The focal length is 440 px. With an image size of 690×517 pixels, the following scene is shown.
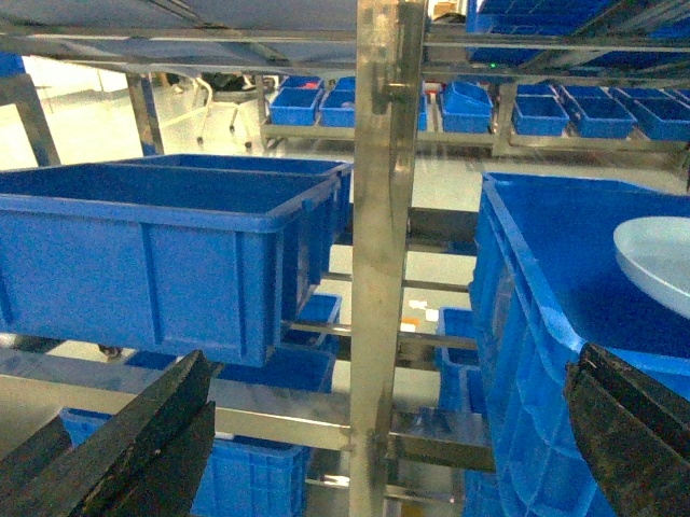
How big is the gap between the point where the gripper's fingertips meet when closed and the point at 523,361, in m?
0.24

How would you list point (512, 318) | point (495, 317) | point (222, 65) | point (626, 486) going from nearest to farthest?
point (626, 486), point (512, 318), point (495, 317), point (222, 65)

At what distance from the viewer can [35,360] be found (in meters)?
0.49

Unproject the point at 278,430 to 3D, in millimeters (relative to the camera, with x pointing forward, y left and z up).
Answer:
(431, 76, -160)

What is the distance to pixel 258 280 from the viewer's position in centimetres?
44.0

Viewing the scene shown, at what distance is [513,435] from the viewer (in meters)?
0.32

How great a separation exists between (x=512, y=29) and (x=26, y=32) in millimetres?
638

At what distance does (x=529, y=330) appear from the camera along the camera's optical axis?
30.6 cm

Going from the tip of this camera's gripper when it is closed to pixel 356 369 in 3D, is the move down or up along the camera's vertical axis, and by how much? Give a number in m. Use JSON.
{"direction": "down", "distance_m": 0.065}

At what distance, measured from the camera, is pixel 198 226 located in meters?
0.42

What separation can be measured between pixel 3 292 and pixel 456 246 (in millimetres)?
884

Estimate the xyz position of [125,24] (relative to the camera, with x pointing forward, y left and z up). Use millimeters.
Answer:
(514, 273, 291)

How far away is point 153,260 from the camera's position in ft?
1.48

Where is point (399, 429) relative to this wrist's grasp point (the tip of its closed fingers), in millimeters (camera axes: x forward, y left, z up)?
(316, -33, -131)

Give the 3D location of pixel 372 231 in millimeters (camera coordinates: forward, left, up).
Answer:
(312, -12, 27)

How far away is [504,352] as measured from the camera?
1.215 feet

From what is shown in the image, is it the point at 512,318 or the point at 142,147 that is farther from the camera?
the point at 142,147

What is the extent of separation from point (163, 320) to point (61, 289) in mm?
123

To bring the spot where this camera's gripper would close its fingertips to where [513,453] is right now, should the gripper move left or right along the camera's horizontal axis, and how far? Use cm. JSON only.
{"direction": "right", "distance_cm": 10.7}

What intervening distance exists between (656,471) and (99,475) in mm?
90

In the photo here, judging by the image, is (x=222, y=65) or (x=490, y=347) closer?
(x=490, y=347)

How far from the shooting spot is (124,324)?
485mm

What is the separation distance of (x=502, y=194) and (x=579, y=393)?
0.56 m

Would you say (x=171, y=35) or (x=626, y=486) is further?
(x=171, y=35)

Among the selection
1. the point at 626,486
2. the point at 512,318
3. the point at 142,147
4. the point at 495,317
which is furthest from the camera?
the point at 142,147

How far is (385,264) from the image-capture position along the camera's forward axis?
1.061 ft

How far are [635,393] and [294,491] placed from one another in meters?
0.73
